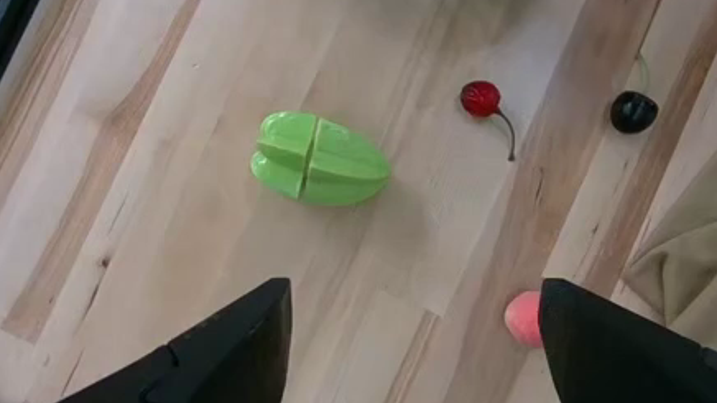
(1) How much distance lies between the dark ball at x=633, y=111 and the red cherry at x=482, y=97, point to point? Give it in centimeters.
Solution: Around 8.9 cm.
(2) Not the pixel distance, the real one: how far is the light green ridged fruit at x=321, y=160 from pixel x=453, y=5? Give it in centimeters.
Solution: Around 13.4 cm.
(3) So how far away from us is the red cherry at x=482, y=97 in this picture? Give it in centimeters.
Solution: Around 31.5 cm.
